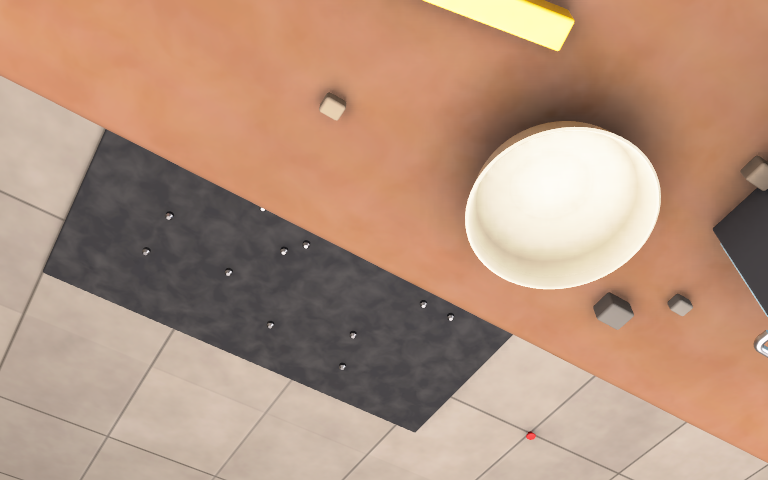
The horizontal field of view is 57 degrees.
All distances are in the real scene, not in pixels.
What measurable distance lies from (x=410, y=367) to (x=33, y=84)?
1.307m

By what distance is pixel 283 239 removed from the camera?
145.2cm

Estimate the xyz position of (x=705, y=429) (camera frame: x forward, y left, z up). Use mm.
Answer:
(624, -282, -166)

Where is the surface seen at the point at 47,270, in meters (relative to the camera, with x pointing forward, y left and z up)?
(1.504, 0.710, -0.064)

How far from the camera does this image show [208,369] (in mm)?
1686

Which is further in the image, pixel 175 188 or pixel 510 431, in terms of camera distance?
pixel 510 431

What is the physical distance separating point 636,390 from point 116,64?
469 mm

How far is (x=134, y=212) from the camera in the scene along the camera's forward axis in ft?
4.650

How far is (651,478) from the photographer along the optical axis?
6.254 feet

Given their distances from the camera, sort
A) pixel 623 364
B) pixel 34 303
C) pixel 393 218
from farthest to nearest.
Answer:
pixel 34 303 > pixel 623 364 > pixel 393 218

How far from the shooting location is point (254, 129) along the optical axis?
18.09 inches

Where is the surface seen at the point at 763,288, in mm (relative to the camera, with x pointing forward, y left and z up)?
(435, -232, -30)

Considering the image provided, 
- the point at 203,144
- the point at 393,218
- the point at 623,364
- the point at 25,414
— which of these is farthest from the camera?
the point at 25,414

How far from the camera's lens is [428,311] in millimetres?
1559

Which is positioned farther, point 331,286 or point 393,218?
point 331,286

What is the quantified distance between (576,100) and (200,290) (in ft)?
3.994

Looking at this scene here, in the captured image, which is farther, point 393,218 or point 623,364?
point 623,364

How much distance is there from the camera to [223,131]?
461 millimetres

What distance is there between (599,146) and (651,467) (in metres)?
1.674

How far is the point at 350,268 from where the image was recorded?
4.897 feet

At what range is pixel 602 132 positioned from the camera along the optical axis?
41.0cm

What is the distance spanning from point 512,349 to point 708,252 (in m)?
1.154

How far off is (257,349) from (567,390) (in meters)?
0.744
